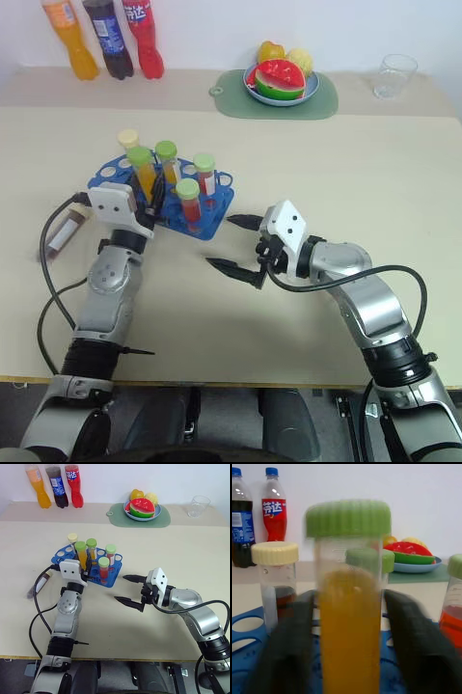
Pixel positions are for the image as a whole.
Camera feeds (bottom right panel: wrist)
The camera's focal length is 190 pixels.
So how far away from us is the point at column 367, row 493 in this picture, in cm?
56.4 centimeters

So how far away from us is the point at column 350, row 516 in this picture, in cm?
7.3 centimeters

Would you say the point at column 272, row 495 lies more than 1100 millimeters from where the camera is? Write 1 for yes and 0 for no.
0

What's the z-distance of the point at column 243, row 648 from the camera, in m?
0.140 meters

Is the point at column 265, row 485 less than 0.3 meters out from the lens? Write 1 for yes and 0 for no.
0

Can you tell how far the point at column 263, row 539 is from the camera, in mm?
523 millimeters

